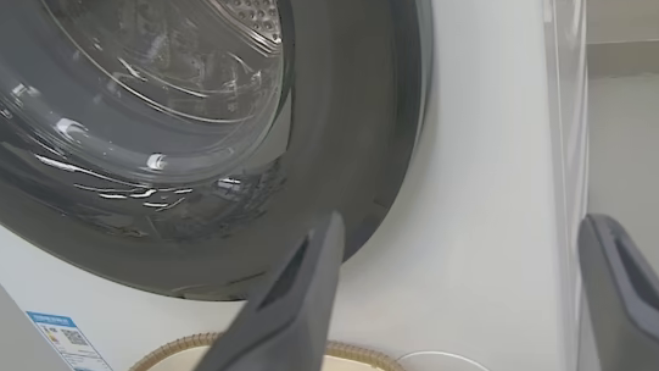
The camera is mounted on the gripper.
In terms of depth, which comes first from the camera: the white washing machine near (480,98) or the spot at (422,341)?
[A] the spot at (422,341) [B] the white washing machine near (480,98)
B
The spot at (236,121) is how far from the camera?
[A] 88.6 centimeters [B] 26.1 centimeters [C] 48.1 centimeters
C
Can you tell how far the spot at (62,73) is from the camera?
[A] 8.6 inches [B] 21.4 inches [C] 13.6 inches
B
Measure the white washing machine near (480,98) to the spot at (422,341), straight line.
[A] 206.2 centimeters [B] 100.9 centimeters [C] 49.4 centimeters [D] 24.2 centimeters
D
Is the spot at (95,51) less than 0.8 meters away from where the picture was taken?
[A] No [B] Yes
B
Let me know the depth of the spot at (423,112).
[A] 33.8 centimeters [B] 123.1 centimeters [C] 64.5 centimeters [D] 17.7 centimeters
A
